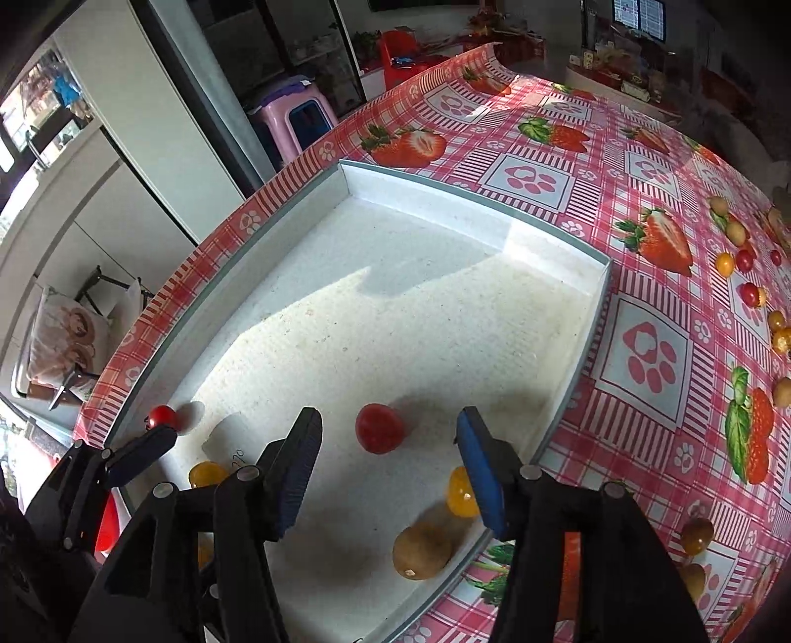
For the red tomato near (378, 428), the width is 2cm.
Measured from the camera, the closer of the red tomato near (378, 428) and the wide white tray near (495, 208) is the red tomato.
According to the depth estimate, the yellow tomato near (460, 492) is 11cm from the camera.
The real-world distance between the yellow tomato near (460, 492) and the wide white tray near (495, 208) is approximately 16cm.
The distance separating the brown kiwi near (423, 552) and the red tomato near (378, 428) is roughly 6cm.
